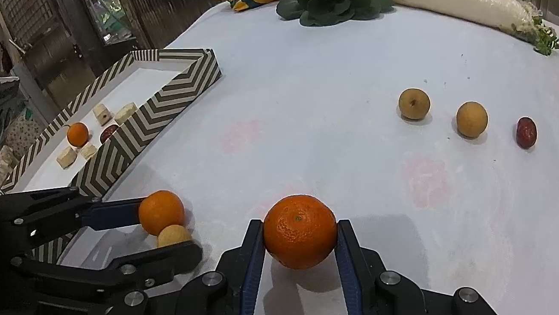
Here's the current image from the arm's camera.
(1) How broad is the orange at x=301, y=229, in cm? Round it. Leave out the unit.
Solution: 3
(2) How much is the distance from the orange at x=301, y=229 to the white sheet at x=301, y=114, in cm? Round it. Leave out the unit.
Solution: 13
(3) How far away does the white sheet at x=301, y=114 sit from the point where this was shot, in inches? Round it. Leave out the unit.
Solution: 9
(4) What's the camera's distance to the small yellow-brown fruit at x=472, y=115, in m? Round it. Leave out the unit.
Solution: 0.16
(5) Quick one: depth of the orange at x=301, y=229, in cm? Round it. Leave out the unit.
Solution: 11
